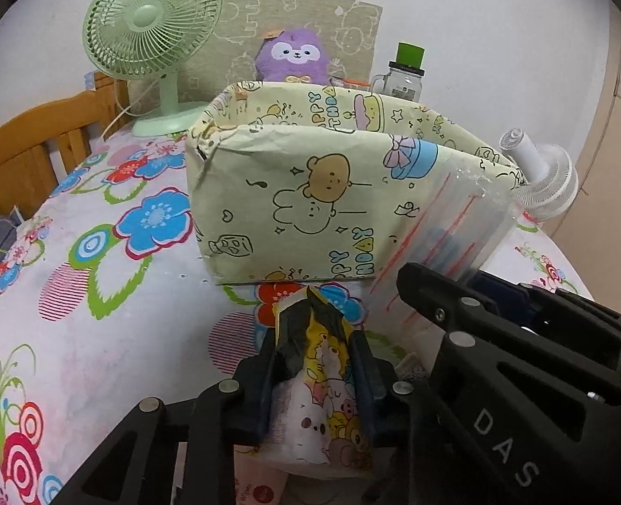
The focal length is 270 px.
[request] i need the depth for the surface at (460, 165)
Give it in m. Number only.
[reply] 0.117
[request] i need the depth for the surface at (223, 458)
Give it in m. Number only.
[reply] 0.047
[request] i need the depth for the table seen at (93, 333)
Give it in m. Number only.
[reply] 0.121
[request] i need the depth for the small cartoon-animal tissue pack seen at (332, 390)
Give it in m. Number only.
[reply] 0.081
